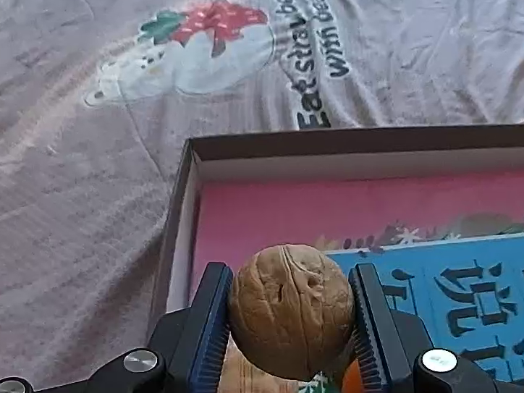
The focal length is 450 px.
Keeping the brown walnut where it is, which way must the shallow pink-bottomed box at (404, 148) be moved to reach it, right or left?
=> left
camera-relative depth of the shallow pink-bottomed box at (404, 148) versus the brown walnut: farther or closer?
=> farther
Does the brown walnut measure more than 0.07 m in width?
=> no
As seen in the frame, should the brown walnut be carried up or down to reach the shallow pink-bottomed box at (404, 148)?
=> up
